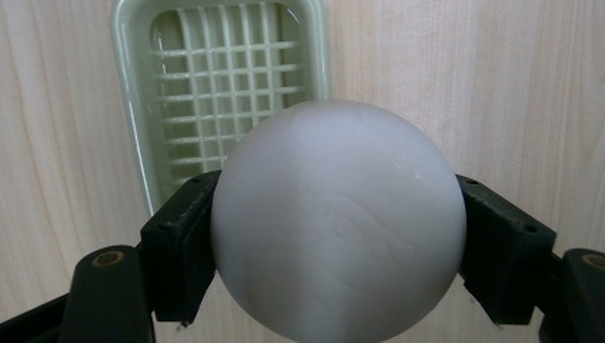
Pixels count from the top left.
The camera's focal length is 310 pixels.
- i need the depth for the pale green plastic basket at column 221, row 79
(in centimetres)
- 14.2 centimetres from the camera.
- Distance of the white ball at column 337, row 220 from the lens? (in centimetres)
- Depth: 6.9 centimetres.
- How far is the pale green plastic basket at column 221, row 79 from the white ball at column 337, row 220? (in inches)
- Around 4.0 inches, point to point.
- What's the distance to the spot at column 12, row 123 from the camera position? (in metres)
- The depth is 0.158 metres.
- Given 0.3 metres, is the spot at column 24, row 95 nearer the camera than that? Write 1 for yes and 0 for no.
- 1
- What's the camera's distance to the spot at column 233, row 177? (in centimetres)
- Its depth is about 7.3 centimetres.
